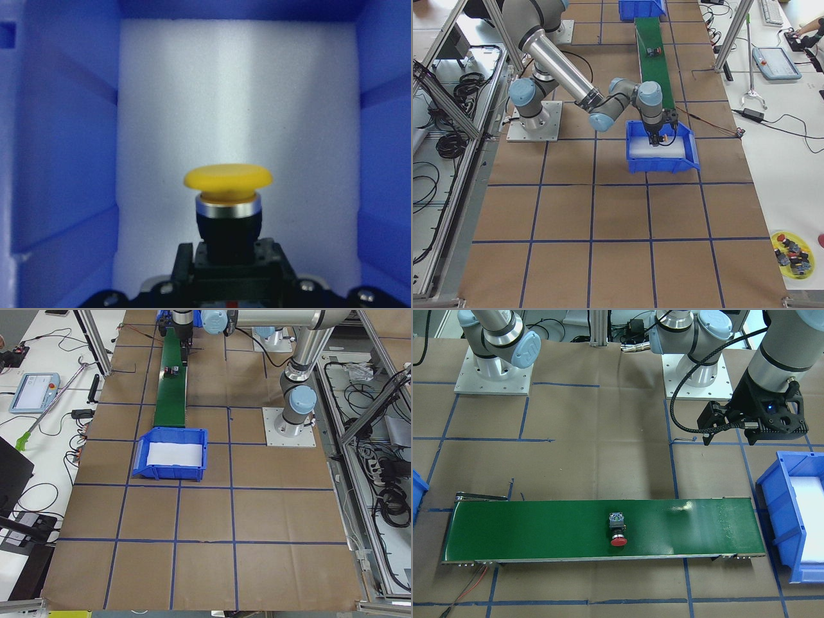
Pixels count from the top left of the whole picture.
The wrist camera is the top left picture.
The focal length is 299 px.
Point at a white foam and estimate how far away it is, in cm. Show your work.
Pixel: (238, 97)
Endpoints: (117, 157), (358, 157)
Apparent size = 358 - 117 = 241 px
True size ≈ 17.2 cm
Distance = focal length * true size / apparent size = 299 * 17.2 / 241 = 21.3 cm
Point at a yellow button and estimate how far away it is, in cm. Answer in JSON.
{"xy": [228, 178], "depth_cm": 13.3}
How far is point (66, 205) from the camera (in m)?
0.144
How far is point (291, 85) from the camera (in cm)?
21.5
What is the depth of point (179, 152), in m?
0.215
